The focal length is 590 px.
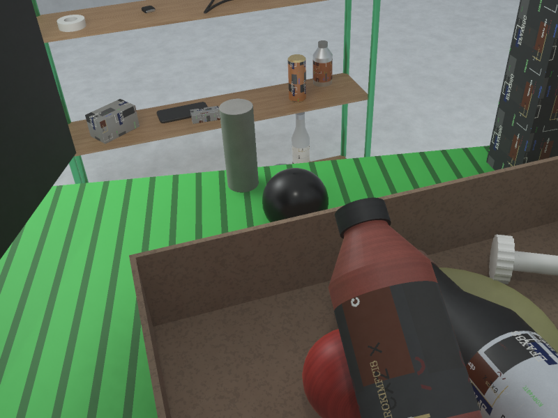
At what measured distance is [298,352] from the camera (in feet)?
1.410

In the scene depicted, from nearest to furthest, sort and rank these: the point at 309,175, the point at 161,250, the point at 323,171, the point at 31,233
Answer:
the point at 161,250
the point at 309,175
the point at 31,233
the point at 323,171

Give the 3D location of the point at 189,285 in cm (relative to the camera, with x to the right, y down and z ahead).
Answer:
(-6.7, 5.7, 44.2)

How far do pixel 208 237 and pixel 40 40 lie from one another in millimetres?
177

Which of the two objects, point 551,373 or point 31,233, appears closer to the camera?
point 551,373

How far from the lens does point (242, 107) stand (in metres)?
0.551

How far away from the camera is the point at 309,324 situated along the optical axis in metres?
0.451

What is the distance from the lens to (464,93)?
2.473 meters

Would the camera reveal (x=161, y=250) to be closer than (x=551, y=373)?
No

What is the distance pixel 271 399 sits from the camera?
40.0 cm

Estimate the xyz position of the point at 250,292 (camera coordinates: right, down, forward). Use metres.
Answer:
(-0.023, 0.066, 0.466)

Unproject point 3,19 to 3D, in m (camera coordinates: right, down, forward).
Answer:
(-0.167, -0.115, 0.358)

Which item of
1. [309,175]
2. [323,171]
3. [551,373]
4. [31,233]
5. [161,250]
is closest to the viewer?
[551,373]

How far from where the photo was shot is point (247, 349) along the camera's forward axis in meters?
0.434

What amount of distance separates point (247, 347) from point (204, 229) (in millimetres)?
150

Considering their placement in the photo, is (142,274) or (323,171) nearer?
(142,274)

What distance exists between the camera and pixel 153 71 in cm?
277.0

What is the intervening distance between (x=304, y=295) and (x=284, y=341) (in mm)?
50

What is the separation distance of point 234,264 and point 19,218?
15.1 centimetres

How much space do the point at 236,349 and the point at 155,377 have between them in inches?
4.38

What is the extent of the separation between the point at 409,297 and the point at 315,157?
1850 millimetres

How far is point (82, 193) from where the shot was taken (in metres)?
0.604

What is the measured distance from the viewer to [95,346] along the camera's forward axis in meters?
0.445
